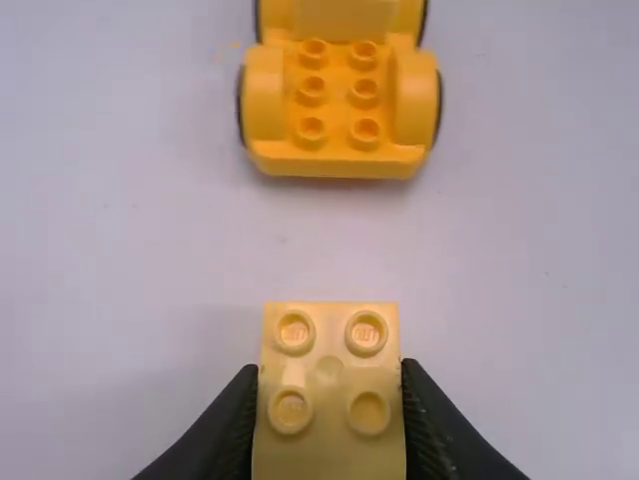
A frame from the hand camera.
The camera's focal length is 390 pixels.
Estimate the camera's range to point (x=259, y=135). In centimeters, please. I'd say 11.3 cm.
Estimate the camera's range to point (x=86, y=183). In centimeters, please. I'd say 12.9 cm.
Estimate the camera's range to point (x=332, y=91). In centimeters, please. I'd say 11.7 cm.
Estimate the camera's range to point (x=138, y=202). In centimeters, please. I'd say 12.6 cm.
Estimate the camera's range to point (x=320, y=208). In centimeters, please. I'd say 12.7 cm.
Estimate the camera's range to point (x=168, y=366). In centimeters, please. I'd say 10.6 cm.
